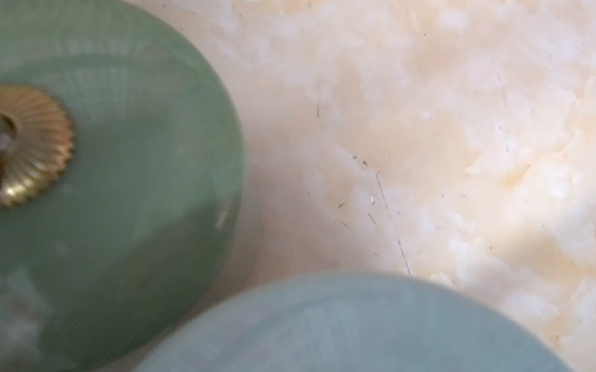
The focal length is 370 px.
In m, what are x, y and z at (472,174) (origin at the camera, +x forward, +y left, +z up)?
(0.178, -0.088, 0.005)

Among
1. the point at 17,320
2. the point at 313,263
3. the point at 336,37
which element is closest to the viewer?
the point at 17,320

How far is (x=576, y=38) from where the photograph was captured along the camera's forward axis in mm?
198

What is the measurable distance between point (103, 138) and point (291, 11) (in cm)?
13.8

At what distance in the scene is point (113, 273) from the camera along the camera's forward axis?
7.4cm

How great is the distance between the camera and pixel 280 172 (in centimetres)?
17.3

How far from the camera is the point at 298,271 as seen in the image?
6.44 inches

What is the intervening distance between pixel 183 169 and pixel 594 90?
8.81 inches

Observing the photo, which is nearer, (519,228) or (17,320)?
(17,320)

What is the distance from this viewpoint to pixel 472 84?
0.19 m

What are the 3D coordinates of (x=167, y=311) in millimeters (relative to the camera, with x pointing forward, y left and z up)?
(78, 26, -24)

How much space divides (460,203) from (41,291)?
162 millimetres

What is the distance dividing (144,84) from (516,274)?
0.17m

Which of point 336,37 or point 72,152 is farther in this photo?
point 336,37

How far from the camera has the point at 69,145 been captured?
0.245 feet

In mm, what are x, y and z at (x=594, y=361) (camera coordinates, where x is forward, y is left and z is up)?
(160, -145, -81)

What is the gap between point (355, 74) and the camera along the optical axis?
185 millimetres

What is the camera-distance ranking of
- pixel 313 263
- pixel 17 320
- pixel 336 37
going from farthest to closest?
pixel 336 37, pixel 313 263, pixel 17 320

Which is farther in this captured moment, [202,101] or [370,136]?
[370,136]

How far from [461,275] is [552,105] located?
103 millimetres

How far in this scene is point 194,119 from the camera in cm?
8.3

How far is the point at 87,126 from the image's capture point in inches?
3.04

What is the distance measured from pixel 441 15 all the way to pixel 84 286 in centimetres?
19.7
